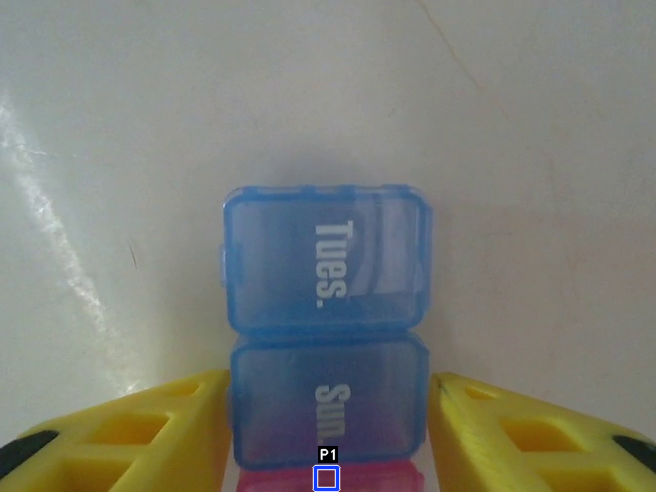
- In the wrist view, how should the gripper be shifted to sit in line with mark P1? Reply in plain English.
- Move 1 millimetre to the left and 12 millimetres down to align with mark P1.
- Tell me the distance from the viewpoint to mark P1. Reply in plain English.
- 87 millimetres or so.
